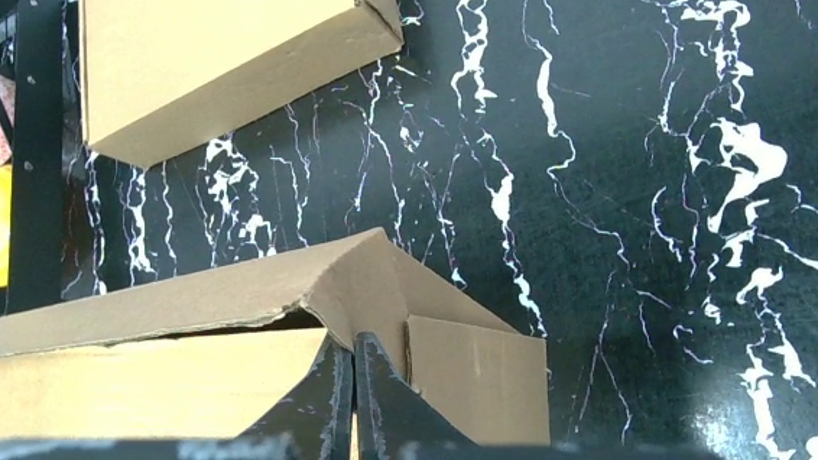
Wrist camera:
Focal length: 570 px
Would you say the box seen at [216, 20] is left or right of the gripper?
Confirmed: left.

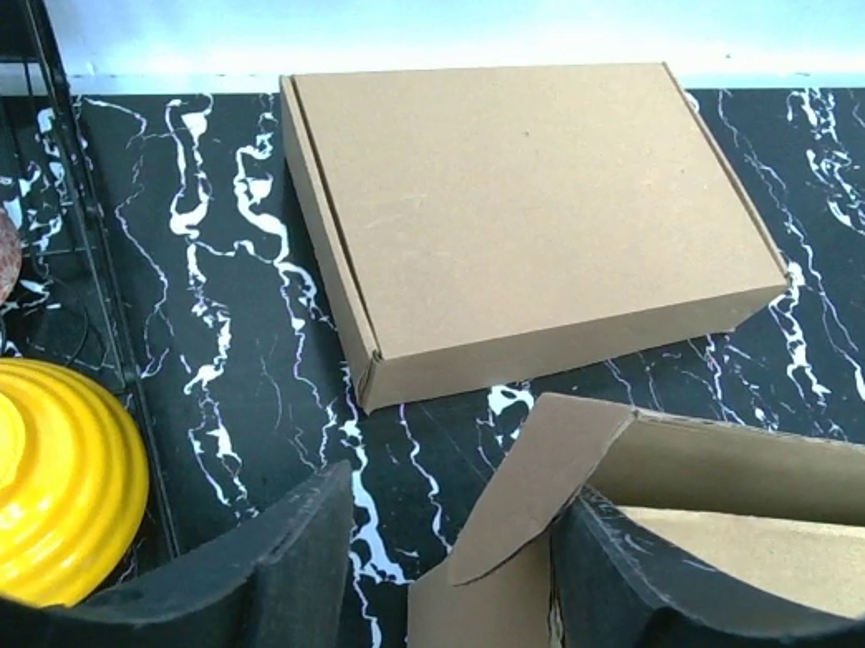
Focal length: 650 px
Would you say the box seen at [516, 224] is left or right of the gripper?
Confirmed: right.

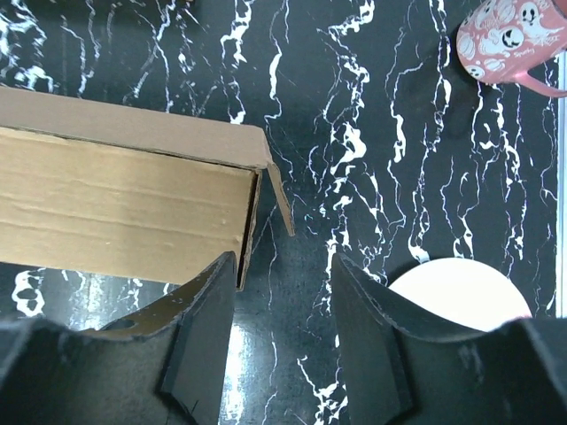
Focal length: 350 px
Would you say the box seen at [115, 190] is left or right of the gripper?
Confirmed: left.

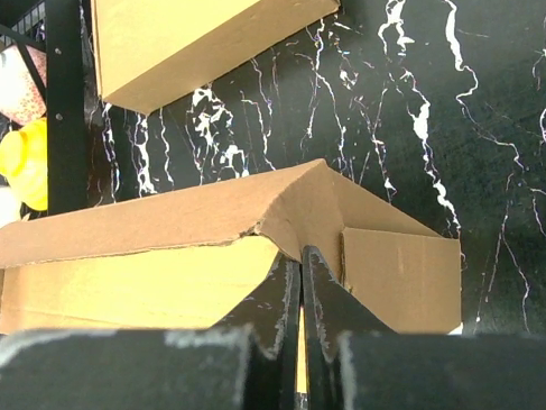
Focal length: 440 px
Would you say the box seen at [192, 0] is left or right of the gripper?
Confirmed: left.

